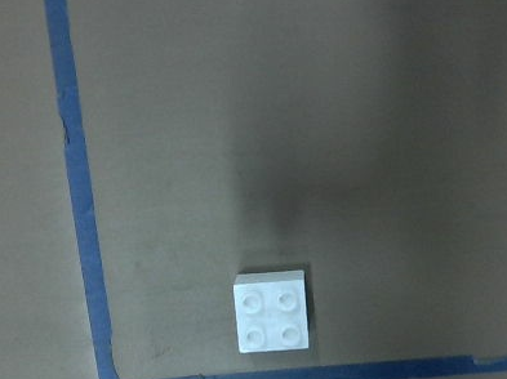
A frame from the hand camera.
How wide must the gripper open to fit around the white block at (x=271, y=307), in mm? Side to side, the width of the white block at (x=271, y=307) is about 31 millimetres.
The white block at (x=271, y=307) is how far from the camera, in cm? In this image, the depth of the white block at (x=271, y=307) is roughly 26.7 centimetres.
